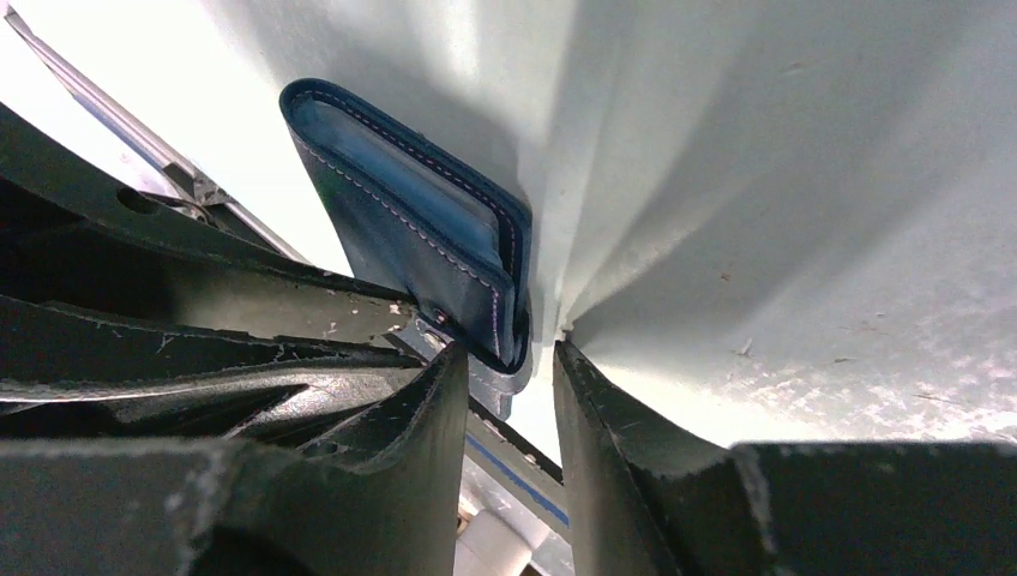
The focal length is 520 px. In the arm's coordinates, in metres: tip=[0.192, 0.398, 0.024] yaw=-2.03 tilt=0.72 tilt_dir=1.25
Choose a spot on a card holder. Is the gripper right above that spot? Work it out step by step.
Card holder: pixel (432, 227)
Going straight down, the gripper lands at: (510, 349)
Error right in the picture ≈ -0.016 m
Error up in the picture ≈ 0.048 m
Picture right, in the arm's axes = (cos(yaw), sin(yaw)) = (cos(-2.03), sin(-2.03)) = (-0.443, -0.896)
Picture up, in the arm's axes = (-sin(yaw), cos(yaw)) = (0.896, -0.443)
Move = error right × picture right + error up × picture up = -0.016 × (-0.443, -0.896) + 0.048 × (0.896, -0.443) = (0.050, -0.007) m
Goal = tip + move = (0.192, 0.398) + (0.050, -0.007) = (0.242, 0.391) m
Distance to move = √(0.050² + (-0.007)²) = 0.050 m
Lined up (within 0.02 m)? 0.050 ≥ 0.02, so no
